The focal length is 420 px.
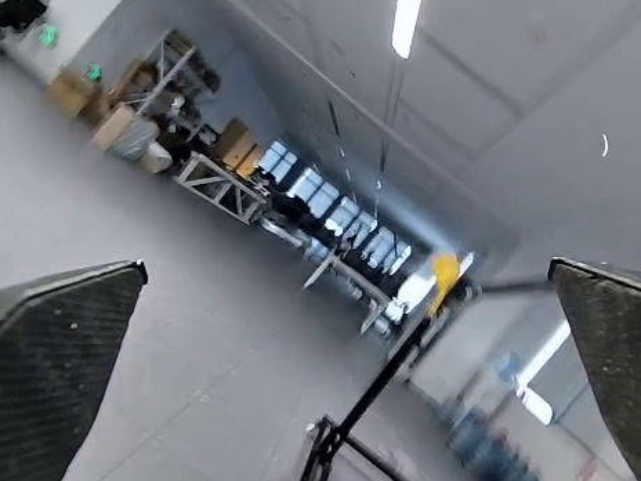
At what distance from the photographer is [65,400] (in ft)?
0.24

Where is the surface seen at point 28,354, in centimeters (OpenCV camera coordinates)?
(-4.4, 1.7, 6.6)

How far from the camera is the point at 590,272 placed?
81 mm

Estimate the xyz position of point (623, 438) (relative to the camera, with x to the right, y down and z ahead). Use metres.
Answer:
(0.054, 0.035, 0.072)

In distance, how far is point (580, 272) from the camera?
0.276 ft

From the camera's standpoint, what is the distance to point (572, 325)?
0.292ft

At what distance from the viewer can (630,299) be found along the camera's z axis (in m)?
0.07

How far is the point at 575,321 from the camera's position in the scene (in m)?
0.09

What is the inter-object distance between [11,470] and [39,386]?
12 millimetres

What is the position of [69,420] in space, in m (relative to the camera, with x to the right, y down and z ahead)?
(-0.043, 0.031, 0.074)

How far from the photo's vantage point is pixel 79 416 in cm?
7.7

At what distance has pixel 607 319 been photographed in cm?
7.5

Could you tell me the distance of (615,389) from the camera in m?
0.07
